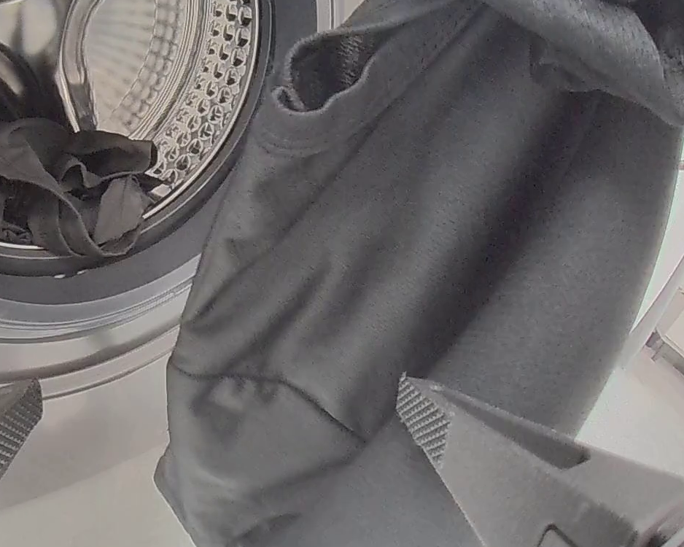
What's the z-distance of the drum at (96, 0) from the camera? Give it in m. 0.286 m
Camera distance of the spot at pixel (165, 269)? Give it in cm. 27.6 cm
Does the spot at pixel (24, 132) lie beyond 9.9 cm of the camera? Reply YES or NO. YES
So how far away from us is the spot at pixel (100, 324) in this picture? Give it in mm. 232 mm
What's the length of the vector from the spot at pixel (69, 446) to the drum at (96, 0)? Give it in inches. 19.1 in
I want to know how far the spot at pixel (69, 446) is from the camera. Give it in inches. 11.6 in
